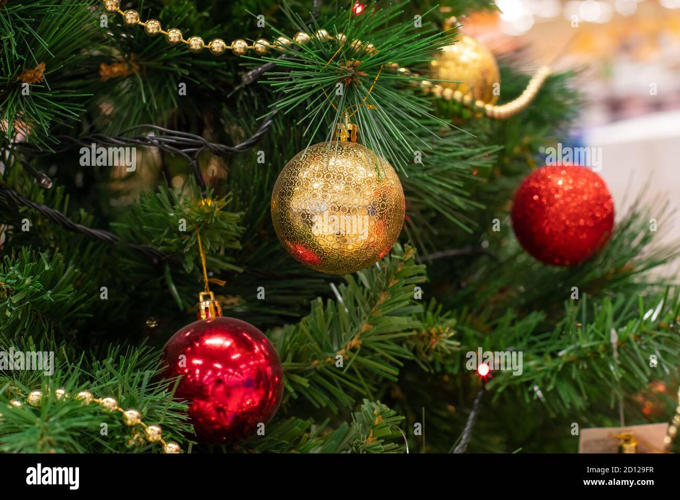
Query: Which is further into the scene, the point at (531, 367) or the gold glitter ornament ball located at (338, 207)?
Result: the point at (531, 367)
Query: Which is further into the scene, the point at (101, 418) or the point at (15, 189)?
Result: the point at (15, 189)
Query: How far off is the gold glitter ornament ball located at (338, 207) from the red shiny ornament ball located at (225, 377)?
Result: about 9 cm
Query: How far does the red shiny ornament ball located at (225, 377) lie from the point of view of this shot?
Result: about 45 cm
Query: Tell me the distance from the viewpoint to the point at (315, 160).
Result: about 45 cm
Query: How far off is the point at (315, 160) from the point at (101, 418)?
Result: about 15 cm
Query: So how far is the point at (15, 189) from the point at (531, 367)?
Result: about 29 cm
